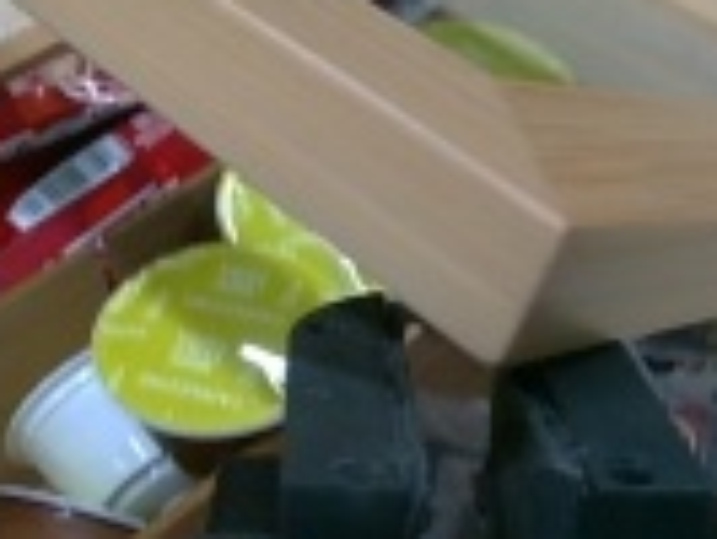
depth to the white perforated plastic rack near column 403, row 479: can't see any white perforated plastic rack
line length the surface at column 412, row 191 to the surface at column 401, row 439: 1.8 cm
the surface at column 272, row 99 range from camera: 8.9 cm
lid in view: yep
